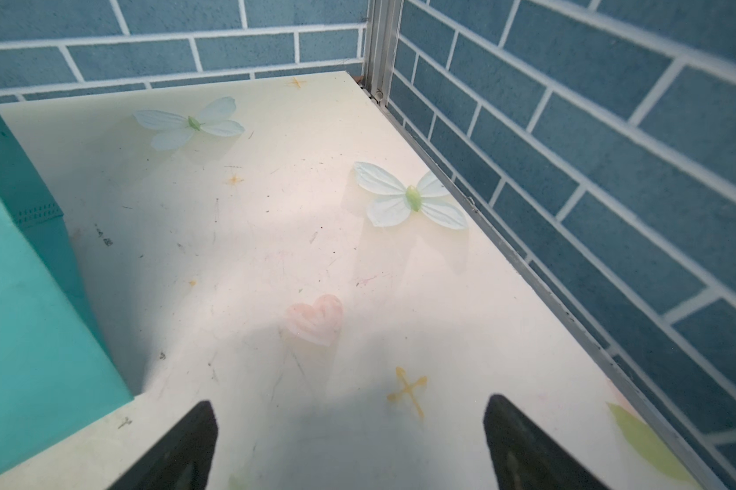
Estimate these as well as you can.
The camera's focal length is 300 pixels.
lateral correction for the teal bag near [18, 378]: left
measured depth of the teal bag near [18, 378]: 10.9 centimetres
